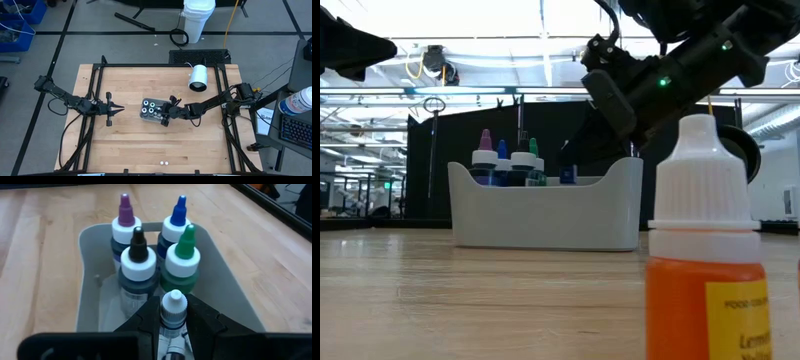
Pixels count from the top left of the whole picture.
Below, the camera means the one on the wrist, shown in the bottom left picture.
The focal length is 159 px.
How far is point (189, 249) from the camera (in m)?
0.117
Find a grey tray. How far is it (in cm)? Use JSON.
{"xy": [90, 277], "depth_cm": 17.4}
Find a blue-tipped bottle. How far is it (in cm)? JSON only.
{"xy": [177, 221], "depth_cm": 14.5}
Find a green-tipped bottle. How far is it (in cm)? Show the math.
Location: (183, 257)
Edge pixels: (166, 258), (199, 260)
Apparent span = √((199 - 166)² + (260 - 258)²) = 33 px
True span ≈ 2.6 cm
Depth = focal length · true span / apparent span = 159 · 2.6 / 33 = 12.5 cm
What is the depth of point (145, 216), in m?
0.335
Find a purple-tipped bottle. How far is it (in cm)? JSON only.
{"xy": [125, 225], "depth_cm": 13.9}
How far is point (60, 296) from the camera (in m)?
0.202
